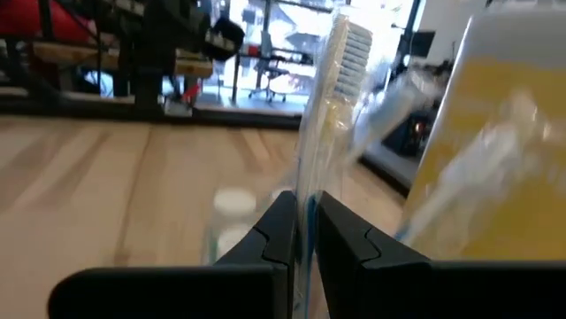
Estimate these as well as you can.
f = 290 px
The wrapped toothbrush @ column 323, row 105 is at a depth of 10.7 centimetres.
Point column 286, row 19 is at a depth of 432.1 centimetres.
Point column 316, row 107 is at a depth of 10.7 centimetres.
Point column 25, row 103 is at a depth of 45.8 centimetres.
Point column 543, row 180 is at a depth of 13.5 centimetres.
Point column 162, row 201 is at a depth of 30.6 centimetres.
